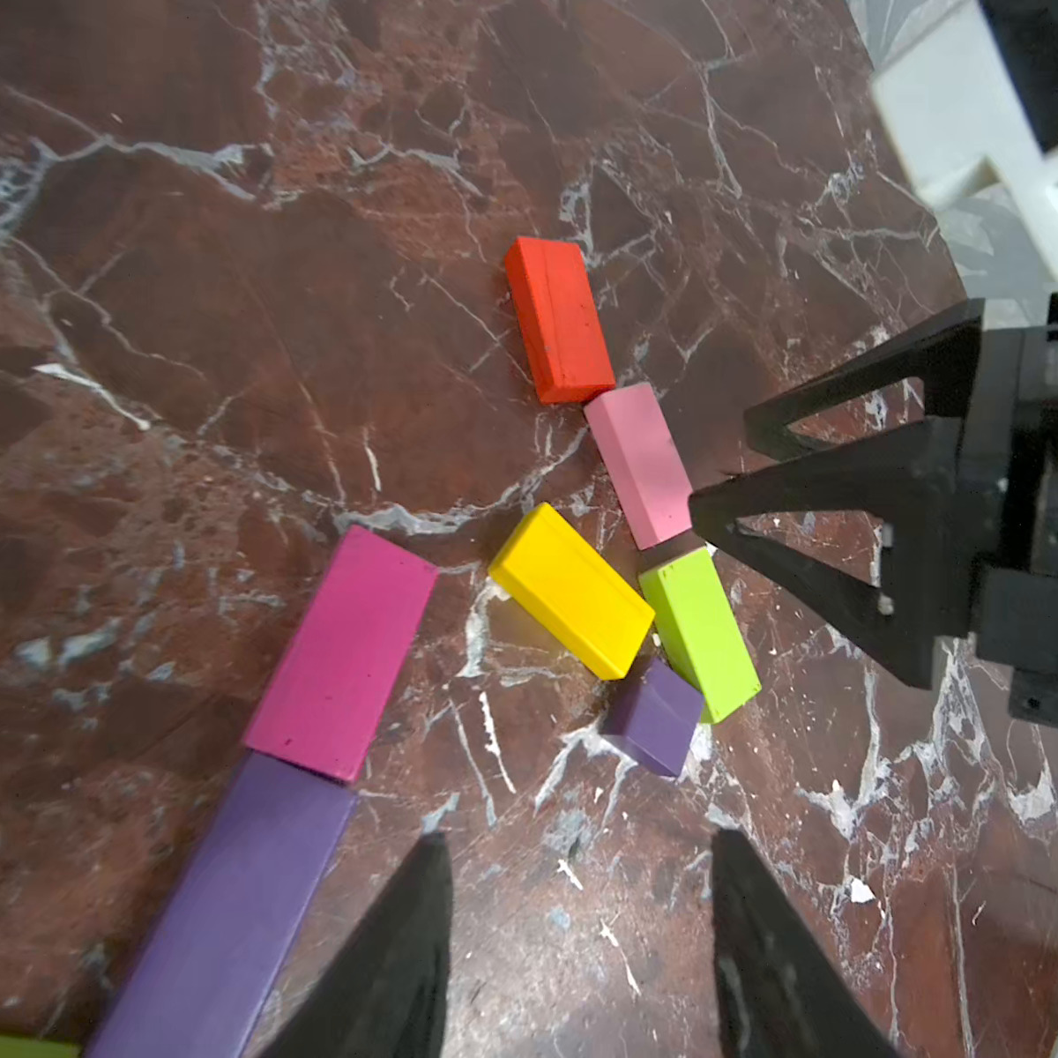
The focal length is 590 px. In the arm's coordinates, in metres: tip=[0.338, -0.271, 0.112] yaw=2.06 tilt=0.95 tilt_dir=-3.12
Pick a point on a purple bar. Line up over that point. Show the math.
Purple bar: at (235, 908)
Going straight down, the gripper lands at: (401, 813)
Gap right in the image ~ -0.042 m
Gap up in the image ~ -0.016 m
Image right, in the arm's axes = (cos(yaw), sin(yaw)) = (cos(2.06), sin(2.06)) = (-0.470, 0.883)
Image up, in the arm's axes = (-sin(yaw), cos(yaw)) = (-0.883, -0.470)
Move = gap right * image right + gap up * image up = -0.042 * (-0.470, 0.883) + (-0.016) * (-0.883, -0.470) = (0.034, -0.030) m
New position = tip + move = (0.338, -0.271) + (0.034, -0.030) = (0.372, -0.301) m
Length of the move = sqrt(0.034**2 + (-0.030)**2) = 0.045 m
Lined up before the move (within 0.02 m)? 0.045 >= 0.02, so no
